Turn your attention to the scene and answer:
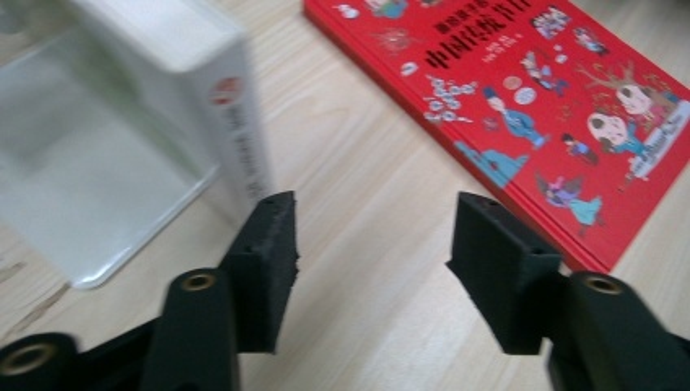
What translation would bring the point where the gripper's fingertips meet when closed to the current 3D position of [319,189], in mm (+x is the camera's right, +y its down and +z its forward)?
(-24, -11, 82)

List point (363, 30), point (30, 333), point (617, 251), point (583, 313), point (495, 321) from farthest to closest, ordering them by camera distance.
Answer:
point (363, 30)
point (617, 251)
point (30, 333)
point (495, 321)
point (583, 313)

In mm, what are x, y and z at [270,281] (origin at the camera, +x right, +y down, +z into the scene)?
(-15, 18, 73)

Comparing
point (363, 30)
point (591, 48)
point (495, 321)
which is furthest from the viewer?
point (591, 48)

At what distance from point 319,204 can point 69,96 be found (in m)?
0.15

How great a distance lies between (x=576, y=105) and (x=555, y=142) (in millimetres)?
37

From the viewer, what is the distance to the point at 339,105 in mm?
219

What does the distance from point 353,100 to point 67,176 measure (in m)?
0.16

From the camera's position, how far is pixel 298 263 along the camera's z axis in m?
0.18

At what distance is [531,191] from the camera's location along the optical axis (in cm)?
20.0

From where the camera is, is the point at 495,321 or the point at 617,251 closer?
the point at 495,321

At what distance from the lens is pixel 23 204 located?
17.1cm

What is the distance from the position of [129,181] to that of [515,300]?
186 mm

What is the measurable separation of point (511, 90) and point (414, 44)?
7.0cm

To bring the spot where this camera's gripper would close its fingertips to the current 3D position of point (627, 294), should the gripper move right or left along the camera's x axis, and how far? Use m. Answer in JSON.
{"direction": "right", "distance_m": 0.041}

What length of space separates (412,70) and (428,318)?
14.8 centimetres

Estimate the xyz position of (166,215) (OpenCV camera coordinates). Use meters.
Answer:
(-0.090, 0.010, 0.178)

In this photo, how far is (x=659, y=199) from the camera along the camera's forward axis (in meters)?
0.21

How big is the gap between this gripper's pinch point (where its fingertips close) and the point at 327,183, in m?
0.09

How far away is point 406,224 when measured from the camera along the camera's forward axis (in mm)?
194

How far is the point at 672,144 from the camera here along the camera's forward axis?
0.23 meters

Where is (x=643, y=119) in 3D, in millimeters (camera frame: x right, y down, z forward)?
(198, -50, 232)

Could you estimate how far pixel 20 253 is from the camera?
6.45 inches

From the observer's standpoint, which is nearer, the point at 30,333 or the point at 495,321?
the point at 495,321

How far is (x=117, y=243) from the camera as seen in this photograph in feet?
0.56

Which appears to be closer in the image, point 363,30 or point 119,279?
point 119,279

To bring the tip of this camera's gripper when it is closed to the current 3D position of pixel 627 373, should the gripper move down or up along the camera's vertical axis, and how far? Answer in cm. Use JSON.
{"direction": "down", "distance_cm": 1.6}
